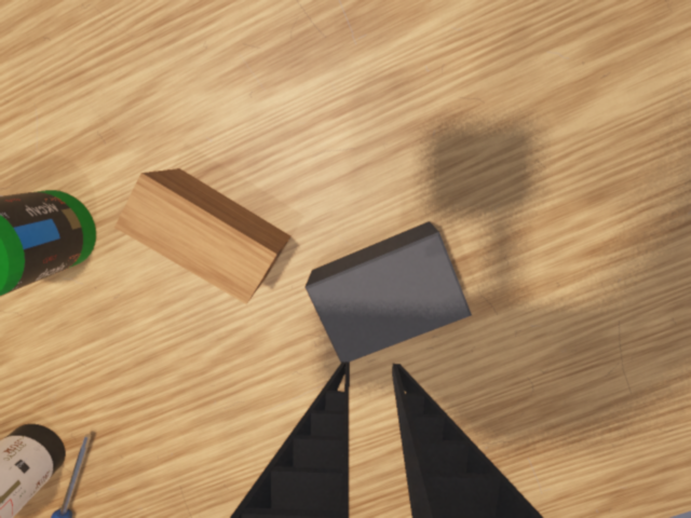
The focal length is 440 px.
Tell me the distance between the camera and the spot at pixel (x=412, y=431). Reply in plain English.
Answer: 12.0cm or so.
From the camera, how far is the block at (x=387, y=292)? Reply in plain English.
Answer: I'd say 26.1cm.
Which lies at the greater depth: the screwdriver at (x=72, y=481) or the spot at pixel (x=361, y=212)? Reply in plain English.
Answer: The screwdriver at (x=72, y=481) is farther.
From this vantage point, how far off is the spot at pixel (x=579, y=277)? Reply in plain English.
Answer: Its depth is about 29.6cm.
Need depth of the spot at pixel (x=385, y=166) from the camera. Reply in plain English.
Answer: Close to 28.3cm.
